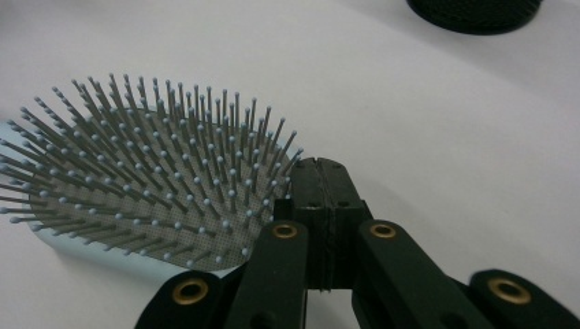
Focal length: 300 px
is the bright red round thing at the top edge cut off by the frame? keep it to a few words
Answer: Yes, but it's black, not red
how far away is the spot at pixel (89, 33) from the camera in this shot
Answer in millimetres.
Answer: 199
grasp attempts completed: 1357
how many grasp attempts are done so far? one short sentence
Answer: 1357 grasp attempts have been completed.
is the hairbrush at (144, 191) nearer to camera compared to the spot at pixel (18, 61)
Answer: yes
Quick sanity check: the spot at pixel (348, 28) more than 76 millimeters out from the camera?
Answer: yes
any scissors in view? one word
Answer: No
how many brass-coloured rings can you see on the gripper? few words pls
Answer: Four brass-coloured rings
